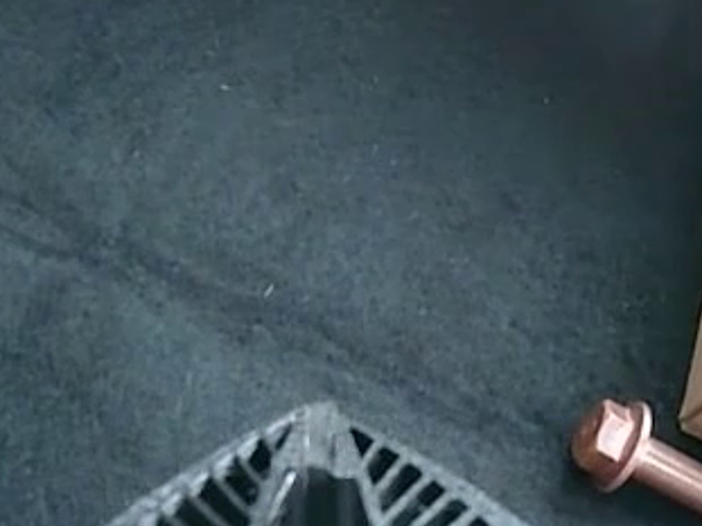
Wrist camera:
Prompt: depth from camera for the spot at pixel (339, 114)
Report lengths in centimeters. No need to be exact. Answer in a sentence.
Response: Measured from the camera, the spot at pixel (339, 114) is 25 cm away.

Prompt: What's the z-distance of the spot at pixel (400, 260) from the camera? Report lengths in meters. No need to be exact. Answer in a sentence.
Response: The distance from the camera to the spot at pixel (400, 260) is 0.23 m.

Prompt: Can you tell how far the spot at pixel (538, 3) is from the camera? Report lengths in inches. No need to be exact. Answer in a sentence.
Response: From where the picture was taken, the spot at pixel (538, 3) is about 12 in away.

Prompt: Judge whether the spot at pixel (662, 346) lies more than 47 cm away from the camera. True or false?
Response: false

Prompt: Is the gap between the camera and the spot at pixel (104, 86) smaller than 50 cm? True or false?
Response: true

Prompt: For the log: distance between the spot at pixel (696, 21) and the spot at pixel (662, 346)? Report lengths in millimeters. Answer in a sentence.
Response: The Euclidean distance from the spot at pixel (696, 21) to the spot at pixel (662, 346) measures 124 mm.

